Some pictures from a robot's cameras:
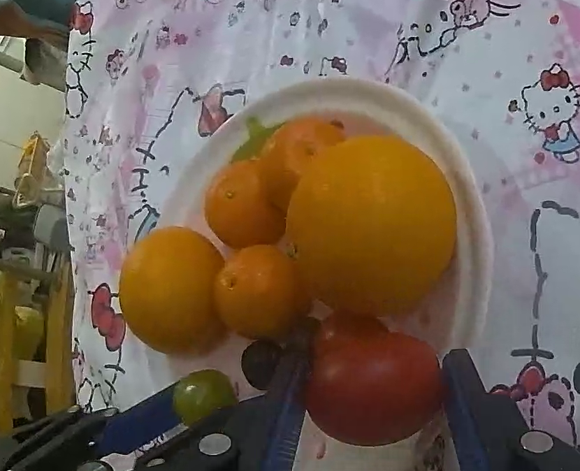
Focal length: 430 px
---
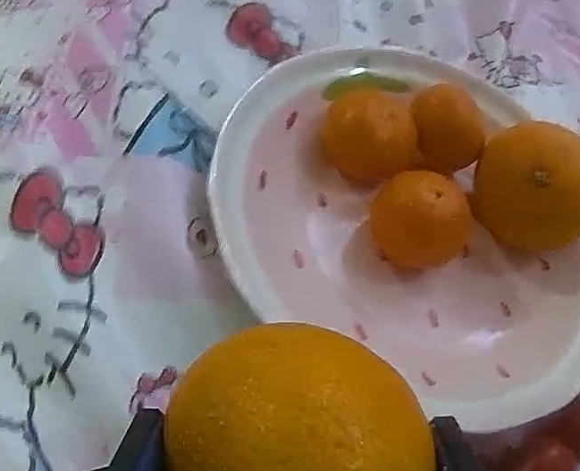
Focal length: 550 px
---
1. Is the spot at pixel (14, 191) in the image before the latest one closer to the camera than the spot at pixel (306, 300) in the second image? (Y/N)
N
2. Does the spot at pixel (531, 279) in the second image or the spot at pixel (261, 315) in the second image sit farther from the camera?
the spot at pixel (531, 279) in the second image
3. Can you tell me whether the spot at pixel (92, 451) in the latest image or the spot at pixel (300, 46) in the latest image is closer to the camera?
the spot at pixel (92, 451) in the latest image
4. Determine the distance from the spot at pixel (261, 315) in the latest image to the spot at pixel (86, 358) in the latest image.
~0.063 meters
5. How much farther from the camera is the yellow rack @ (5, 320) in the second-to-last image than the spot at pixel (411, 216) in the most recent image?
1.157 meters
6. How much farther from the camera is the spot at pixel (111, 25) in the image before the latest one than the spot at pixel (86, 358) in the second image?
0.216 meters
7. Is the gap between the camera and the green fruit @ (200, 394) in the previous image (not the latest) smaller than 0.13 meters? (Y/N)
N
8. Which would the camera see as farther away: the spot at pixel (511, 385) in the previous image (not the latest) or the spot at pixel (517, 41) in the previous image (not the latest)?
the spot at pixel (517, 41) in the previous image (not the latest)
